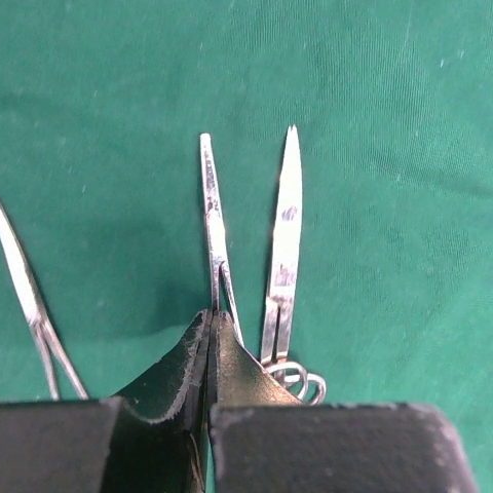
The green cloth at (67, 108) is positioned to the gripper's left.
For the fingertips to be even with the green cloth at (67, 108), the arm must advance 20 mm.
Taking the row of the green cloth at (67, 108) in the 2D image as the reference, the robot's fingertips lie below it.
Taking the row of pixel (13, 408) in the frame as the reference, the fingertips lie above it.
